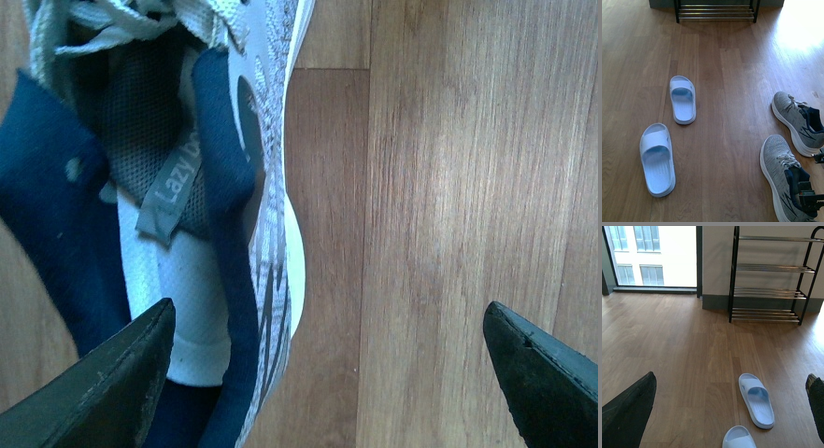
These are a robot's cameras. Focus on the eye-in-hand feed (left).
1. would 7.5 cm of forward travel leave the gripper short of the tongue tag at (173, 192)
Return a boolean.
false
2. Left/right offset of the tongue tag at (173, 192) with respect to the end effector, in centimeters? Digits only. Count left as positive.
5.5
